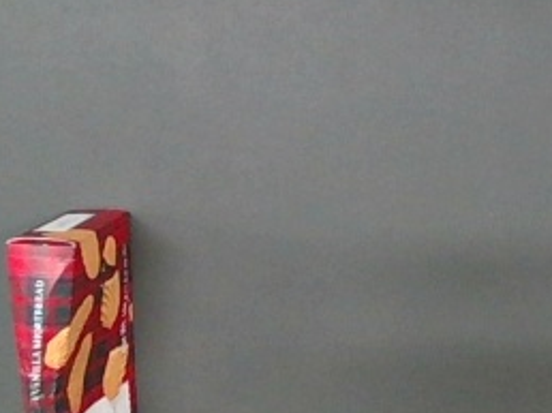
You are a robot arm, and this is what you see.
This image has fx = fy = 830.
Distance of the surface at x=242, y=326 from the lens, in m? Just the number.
0.560

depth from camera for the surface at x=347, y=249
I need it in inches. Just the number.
21.5

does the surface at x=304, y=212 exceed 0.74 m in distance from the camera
nope

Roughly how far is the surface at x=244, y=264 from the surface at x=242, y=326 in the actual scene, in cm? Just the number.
4.3

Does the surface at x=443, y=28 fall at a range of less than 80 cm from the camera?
yep

